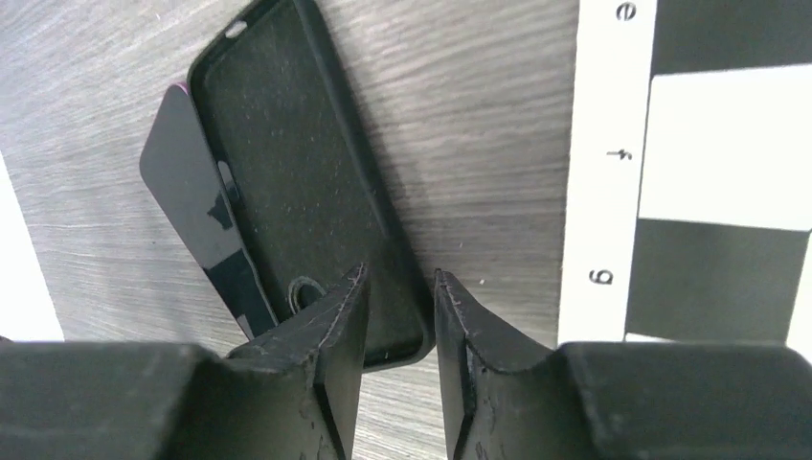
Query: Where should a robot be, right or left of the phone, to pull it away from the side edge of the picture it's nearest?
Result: right
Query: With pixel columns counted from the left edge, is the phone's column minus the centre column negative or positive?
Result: negative
